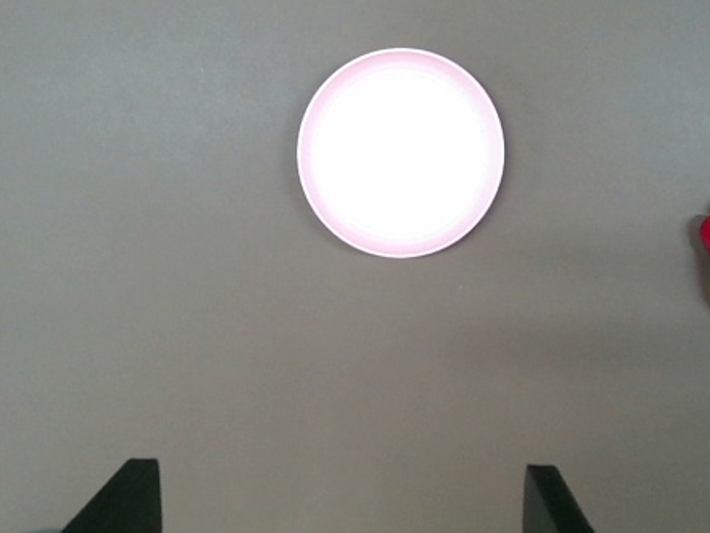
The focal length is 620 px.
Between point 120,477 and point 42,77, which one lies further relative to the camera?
point 42,77

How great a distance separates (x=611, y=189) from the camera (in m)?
0.604

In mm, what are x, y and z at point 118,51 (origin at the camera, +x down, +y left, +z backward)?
(-213, 233, -620)

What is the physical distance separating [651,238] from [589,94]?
0.516 feet

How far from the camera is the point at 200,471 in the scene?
694 mm

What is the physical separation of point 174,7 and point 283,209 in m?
0.222

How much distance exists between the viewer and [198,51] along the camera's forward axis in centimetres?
61.4

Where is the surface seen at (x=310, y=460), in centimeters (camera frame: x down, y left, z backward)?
(21.3, 4.8, -68.1)

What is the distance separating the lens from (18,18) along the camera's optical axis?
2.041ft

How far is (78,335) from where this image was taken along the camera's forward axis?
0.677 m

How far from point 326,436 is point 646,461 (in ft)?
1.141

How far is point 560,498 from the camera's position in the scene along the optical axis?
5.10 inches

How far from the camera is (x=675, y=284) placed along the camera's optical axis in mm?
616

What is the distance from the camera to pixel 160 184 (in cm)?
64.0

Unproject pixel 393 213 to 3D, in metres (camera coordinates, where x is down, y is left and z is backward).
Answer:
(-0.053, -0.039, -0.617)

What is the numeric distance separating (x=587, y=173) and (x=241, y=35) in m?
0.367

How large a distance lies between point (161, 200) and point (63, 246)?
0.120 m

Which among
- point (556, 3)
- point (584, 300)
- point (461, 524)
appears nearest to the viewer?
point (556, 3)

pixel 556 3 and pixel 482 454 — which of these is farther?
pixel 482 454

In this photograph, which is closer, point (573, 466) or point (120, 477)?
point (120, 477)

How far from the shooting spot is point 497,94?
59.7cm

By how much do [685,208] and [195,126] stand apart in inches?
19.60

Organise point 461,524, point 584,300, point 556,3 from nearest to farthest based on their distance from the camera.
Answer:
point 556,3
point 584,300
point 461,524
